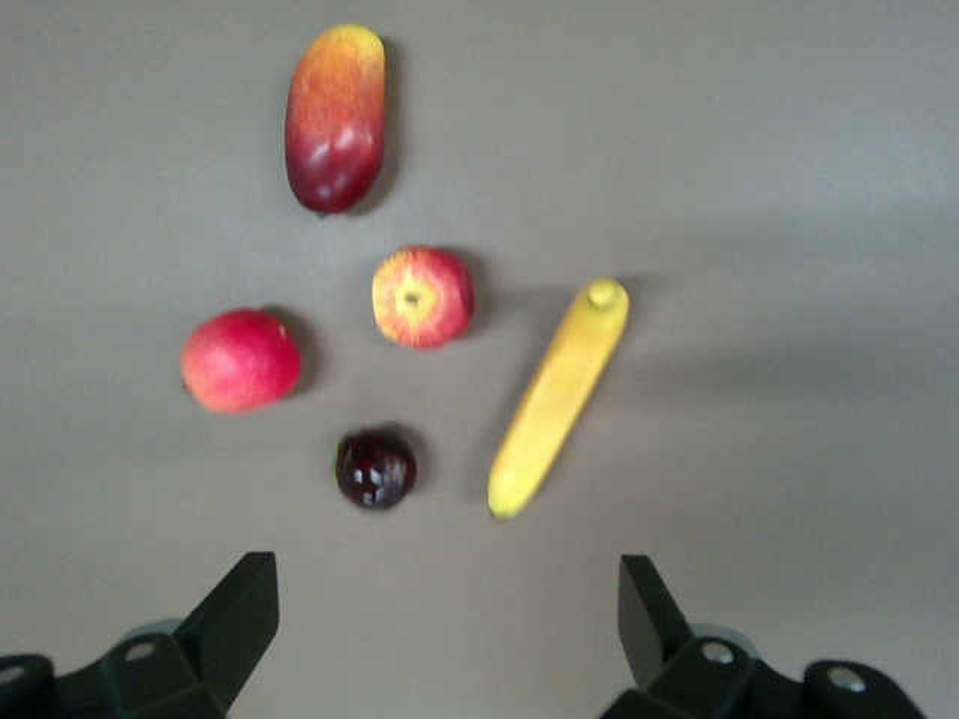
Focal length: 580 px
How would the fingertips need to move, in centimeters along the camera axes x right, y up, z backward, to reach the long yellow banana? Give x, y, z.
7.7, 8.1, -20.9
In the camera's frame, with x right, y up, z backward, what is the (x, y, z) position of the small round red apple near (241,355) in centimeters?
-16.5, 0.7, -39.5
